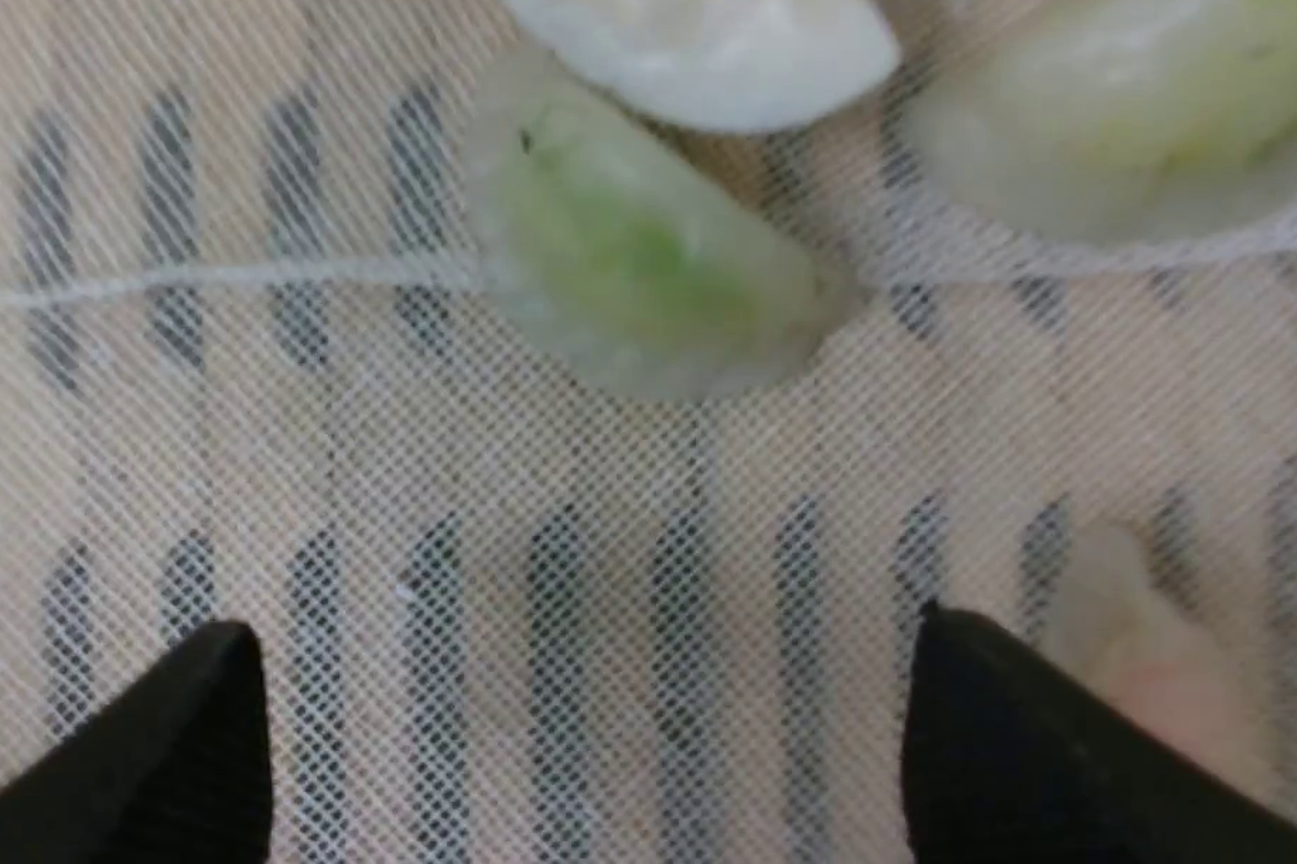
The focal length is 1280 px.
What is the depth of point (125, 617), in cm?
13.2
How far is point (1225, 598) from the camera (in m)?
0.138
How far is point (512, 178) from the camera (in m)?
0.129
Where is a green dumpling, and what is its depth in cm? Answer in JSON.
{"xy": [641, 256], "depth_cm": 12.3}
